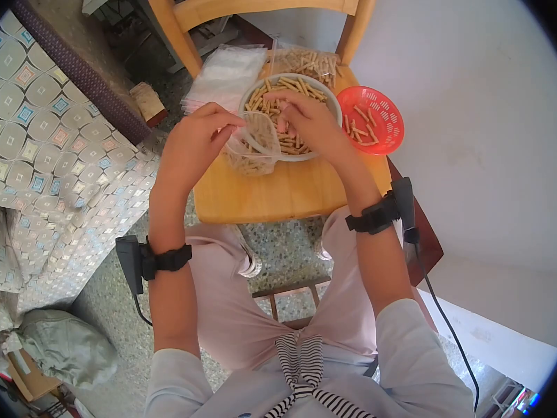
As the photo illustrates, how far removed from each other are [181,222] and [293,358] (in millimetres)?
298

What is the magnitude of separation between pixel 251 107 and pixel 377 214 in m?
0.294

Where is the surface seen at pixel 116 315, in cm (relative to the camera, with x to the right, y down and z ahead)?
(-88.9, 59.6, 82.3)

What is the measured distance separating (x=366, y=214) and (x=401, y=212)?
0.056 meters

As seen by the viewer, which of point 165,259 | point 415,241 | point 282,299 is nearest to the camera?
point 165,259

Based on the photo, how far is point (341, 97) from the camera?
1.303 feet

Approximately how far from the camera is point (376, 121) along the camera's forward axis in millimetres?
429

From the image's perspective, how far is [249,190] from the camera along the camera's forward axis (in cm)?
42.3

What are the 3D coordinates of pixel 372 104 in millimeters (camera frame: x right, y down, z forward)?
(222, -244, 425)

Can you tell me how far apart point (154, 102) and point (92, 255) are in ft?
2.453

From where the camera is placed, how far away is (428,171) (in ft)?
2.253

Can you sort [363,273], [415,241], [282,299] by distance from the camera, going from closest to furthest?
[415,241] < [363,273] < [282,299]

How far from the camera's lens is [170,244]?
23.3 cm

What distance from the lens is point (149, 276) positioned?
0.217 metres

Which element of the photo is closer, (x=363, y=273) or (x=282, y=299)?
(x=363, y=273)

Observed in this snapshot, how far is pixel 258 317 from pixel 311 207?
0.795 feet

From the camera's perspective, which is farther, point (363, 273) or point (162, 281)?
point (363, 273)

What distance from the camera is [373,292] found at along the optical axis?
28.0cm

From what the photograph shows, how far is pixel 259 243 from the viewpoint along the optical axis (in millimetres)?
847

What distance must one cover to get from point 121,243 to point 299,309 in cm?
78.8

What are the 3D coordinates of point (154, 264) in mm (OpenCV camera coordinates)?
(-147, 66, 219)

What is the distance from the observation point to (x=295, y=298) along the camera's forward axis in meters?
0.834
